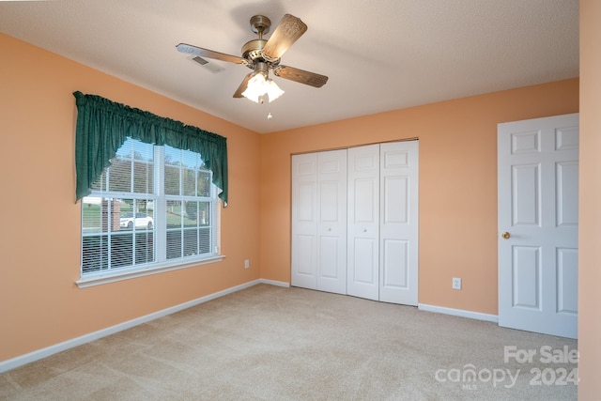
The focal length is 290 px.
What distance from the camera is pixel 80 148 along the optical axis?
2.52m

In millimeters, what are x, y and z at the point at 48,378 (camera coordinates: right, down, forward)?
(-1759, 1245, 2010)

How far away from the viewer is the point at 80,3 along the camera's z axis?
5.94ft

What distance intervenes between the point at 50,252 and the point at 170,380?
4.78ft

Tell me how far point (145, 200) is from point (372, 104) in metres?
2.83

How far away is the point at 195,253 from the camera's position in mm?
3701

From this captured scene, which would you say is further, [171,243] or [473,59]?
[171,243]

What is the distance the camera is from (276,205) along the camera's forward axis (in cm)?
465

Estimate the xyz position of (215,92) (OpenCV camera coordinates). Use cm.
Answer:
(-93, -118, 315)

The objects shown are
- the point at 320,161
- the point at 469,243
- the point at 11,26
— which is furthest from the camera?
the point at 320,161

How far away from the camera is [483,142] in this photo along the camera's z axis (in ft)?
10.4

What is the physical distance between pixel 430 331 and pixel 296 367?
148 cm

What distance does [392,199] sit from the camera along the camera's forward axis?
146 inches

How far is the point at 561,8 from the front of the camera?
6.00ft

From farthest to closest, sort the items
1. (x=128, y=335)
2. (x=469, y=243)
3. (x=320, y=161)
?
(x=320, y=161) → (x=469, y=243) → (x=128, y=335)

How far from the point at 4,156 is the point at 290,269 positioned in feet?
11.3

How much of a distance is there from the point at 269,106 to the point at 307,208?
63.7 inches

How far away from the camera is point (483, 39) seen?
2174mm

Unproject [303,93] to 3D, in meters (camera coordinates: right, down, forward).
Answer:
(0.04, -1.18, 3.17)

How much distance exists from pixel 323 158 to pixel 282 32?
2.77 metres

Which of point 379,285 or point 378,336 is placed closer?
point 378,336

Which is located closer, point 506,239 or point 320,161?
point 506,239

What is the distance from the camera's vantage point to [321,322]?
3.05 meters
